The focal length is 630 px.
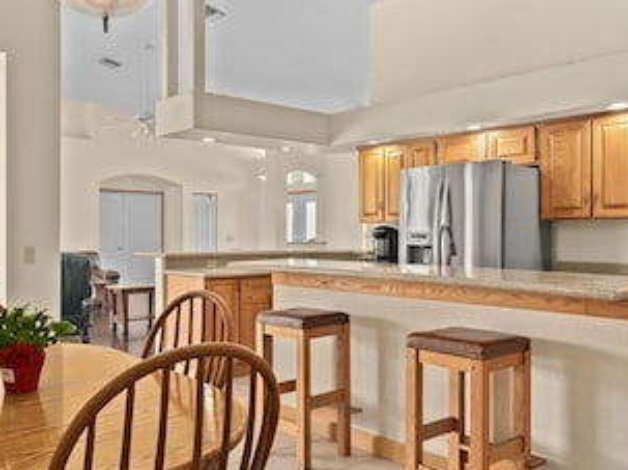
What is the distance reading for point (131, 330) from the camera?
25.9ft

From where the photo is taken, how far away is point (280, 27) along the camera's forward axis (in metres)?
6.16

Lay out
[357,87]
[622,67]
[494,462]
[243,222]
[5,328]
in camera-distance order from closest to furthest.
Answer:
[5,328], [494,462], [622,67], [357,87], [243,222]

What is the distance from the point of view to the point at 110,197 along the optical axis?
9.97 meters

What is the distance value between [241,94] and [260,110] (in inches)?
139

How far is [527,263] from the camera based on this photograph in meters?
4.68

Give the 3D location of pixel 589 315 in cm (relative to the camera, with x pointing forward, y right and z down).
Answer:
(251, 103, 31)

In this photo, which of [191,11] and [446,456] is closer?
[446,456]

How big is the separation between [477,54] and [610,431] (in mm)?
3650

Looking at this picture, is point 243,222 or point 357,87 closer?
point 357,87

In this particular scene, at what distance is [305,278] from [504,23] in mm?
2952

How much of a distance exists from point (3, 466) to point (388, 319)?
2.30m

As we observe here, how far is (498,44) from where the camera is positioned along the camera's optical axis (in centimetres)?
524

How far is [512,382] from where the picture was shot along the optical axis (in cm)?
268

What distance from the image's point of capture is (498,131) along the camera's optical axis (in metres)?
5.01

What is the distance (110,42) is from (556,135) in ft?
15.1

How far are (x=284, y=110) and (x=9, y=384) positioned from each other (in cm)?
429

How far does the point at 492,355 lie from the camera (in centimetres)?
241

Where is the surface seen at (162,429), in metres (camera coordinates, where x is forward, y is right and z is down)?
(1.04, -0.26, 0.33)

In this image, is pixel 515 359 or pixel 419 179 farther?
pixel 419 179

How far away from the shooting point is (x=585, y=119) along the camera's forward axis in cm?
457

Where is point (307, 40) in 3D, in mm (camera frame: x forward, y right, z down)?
(6614, -89, -2025)

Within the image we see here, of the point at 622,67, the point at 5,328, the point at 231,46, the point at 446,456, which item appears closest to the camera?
the point at 5,328
